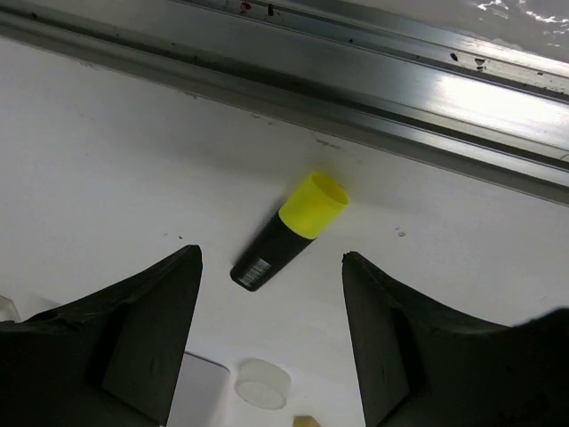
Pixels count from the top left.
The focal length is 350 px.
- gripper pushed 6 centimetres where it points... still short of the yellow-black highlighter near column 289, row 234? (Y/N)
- N
